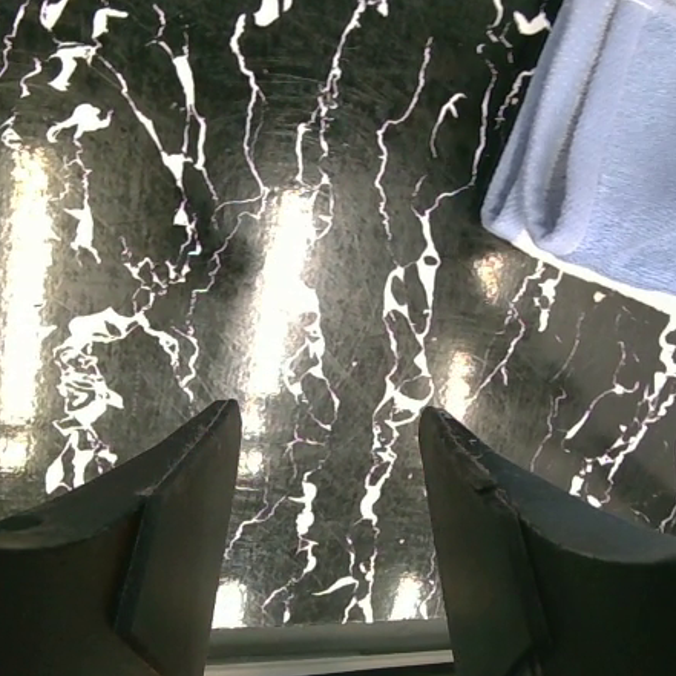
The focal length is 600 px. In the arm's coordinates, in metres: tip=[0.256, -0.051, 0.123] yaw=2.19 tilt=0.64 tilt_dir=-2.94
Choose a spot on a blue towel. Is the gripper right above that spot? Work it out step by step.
Blue towel: at (664, 160)
Going straight down, the gripper lands at: (254, 313)
Gap right in the picture ≈ 0.174 m
Gap up in the picture ≈ 0.066 m
Picture right, in the arm's axes = (cos(yaw), sin(yaw)) = (cos(2.19), sin(2.19)) = (-0.580, 0.814)
Picture up, in the arm's axes = (-sin(yaw), cos(yaw)) = (-0.814, -0.580)
Move = gap right × picture right + gap up × picture up = 0.174 × (-0.580, 0.814) + 0.066 × (-0.814, -0.580) = (-0.155, 0.103) m
New position = tip + move = (0.256, -0.051) + (-0.155, 0.103) = (0.101, 0.052) m
Length of the move = √((-0.155)² + 0.103²) = 0.186 m
Lined up (within 0.02 m)? 0.186 ≥ 0.02, so no
